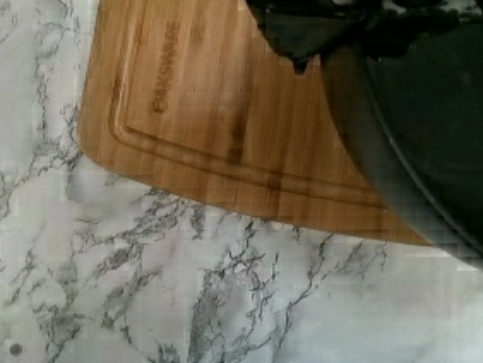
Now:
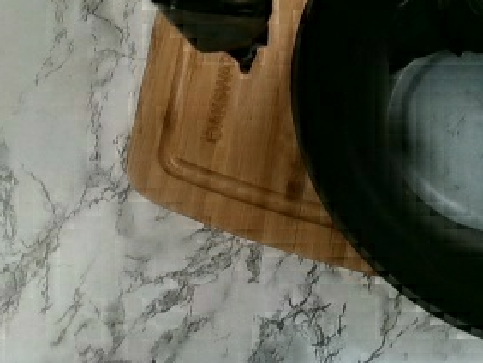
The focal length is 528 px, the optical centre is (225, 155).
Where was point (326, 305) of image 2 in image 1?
[261, 255]
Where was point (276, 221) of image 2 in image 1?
[219, 183]
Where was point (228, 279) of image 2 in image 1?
[174, 237]
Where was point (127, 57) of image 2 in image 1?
[72, 31]
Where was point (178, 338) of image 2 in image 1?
[129, 291]
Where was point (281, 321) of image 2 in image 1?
[223, 271]
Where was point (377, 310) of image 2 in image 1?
[305, 258]
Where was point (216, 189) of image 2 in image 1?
[163, 155]
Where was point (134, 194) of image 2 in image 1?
[83, 161]
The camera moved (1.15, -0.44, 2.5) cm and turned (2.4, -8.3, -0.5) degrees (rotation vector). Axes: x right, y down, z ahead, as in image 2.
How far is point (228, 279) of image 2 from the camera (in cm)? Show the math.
Same point in image 1: (174, 237)
Lens distortion: small
Without the rotation = (174, 237) rotated by (-2.4, 8.3, 0.5) degrees = (250, 259)
Shift in x = 250 - 228 = 22 px
Pixels from centre = 250 - 225 = 25 px
Depth = (focal length * move right - pixels from centre * move ahead) / shift = (528 * 1.15 - 25 * 2.5) / 22 = (607.2 - 62.5) / 22 = 544.7 / 22 = 24.8 cm
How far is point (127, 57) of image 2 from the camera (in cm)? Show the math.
Same point in image 1: (72, 31)
Lens distortion: small
Without the rotation = (72, 31) rotated by (-2.4, 8.3, 0.5) degrees = (154, 57)
Shift in x = 154 - 127 = 27 px
Pixels from centre = 154 - 225 = -71 px
Depth = (focal length * move right - pixels from centre * move ahead) / shift = (528 * 1.15 - (-71) * 2.5) / 27 = (607.2 - (-177.5)) / 27 = 784.7 / 27 = 29.1 cm
